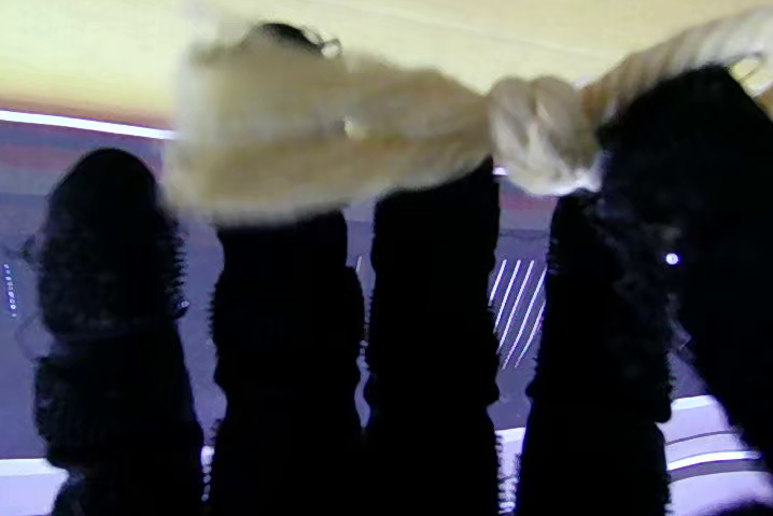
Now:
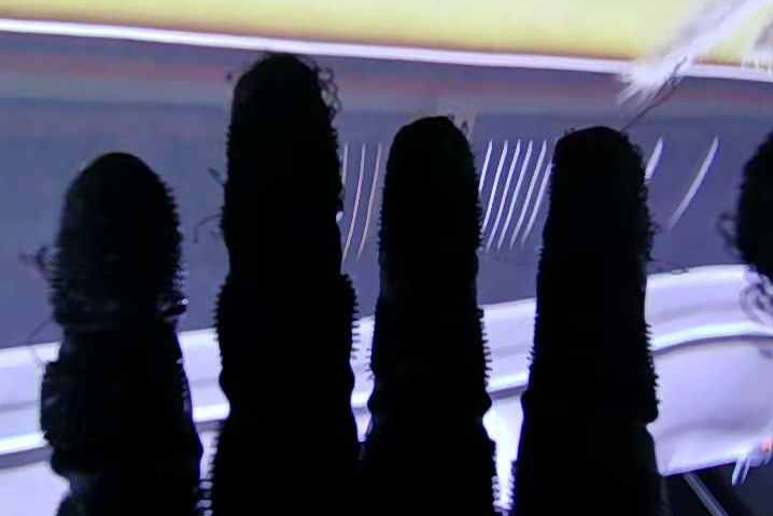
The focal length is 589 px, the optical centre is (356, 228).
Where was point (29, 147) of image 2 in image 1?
out of view
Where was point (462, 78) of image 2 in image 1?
hidden
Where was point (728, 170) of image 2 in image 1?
hidden
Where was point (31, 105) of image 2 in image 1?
out of view
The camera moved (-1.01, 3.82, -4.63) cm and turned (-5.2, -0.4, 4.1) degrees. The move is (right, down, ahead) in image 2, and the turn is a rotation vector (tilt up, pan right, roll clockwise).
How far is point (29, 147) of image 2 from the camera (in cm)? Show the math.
In image 1: out of view, so can't triangulate
Depth by eye ≈ 30.5 cm
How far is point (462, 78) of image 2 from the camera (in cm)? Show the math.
In image 1: hidden, so can't triangulate
Depth by eye ≈ 36.6 cm
